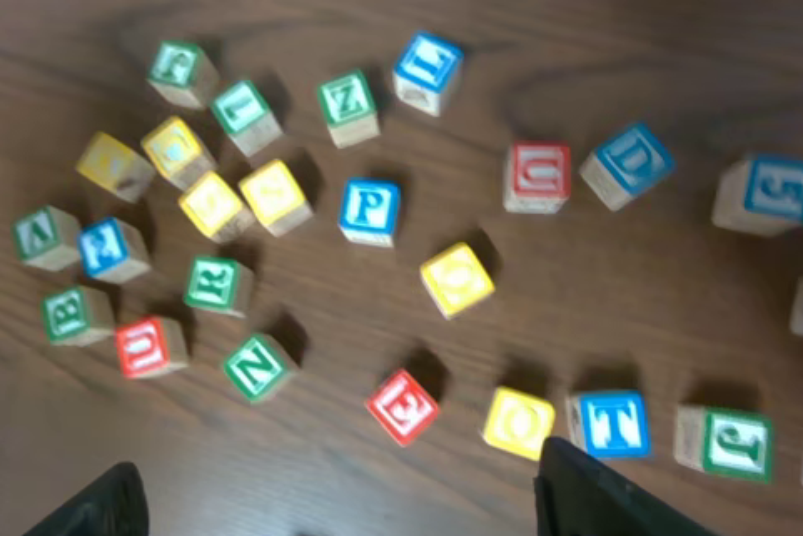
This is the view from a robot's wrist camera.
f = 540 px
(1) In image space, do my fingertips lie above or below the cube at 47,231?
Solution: The fingertips appear below the cube at 47,231 in the picture.
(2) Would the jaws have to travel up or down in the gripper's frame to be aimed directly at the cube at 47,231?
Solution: Move down.
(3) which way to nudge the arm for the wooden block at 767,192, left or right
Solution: I'm going with right.
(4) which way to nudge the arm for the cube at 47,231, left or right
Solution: I'm going with left.
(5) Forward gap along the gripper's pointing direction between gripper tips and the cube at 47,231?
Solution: The cube at 47,231 is 262 mm ahead.
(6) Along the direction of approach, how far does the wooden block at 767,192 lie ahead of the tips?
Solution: 202 mm from the fingertips.
